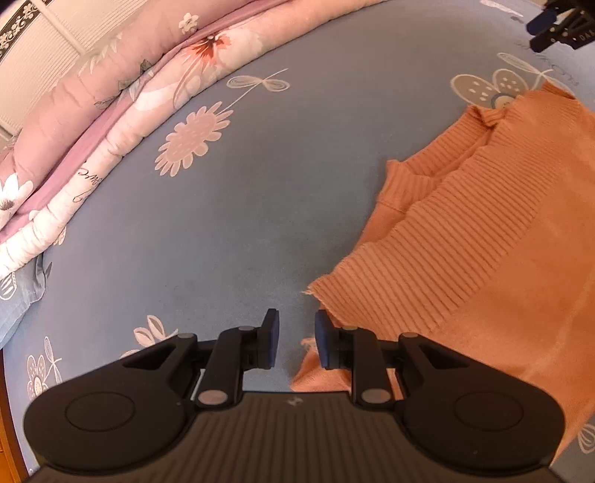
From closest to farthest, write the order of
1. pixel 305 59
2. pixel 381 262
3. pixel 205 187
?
pixel 381 262 < pixel 205 187 < pixel 305 59

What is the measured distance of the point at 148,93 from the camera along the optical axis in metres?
0.38

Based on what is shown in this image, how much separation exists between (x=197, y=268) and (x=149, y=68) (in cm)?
36.4

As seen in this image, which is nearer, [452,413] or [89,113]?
[452,413]

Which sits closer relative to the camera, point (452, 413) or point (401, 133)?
point (452, 413)

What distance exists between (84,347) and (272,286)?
1.069 feet

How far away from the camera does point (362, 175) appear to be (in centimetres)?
26.6

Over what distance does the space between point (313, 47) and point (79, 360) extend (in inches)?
25.38

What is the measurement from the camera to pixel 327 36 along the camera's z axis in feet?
1.28

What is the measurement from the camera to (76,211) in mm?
452

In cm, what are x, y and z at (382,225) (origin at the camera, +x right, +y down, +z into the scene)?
(7.4, -2.0, 22.6)

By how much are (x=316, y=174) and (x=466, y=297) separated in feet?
0.62

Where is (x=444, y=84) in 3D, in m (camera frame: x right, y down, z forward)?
(0.197, -0.218, 0.277)

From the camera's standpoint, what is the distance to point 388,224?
8.81 inches

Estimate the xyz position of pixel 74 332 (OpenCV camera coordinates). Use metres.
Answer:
(-0.358, 0.135, 0.333)

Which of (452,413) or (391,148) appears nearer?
(452,413)

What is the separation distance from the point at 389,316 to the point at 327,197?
0.437 feet

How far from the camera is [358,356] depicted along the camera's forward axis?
8.0 cm

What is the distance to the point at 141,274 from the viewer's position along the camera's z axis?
32.0 centimetres

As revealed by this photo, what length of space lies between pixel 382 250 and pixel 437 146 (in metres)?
0.13

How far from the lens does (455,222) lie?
0.649 ft

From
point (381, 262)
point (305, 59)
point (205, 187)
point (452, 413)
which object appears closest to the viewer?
point (452, 413)

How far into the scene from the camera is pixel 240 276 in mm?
270
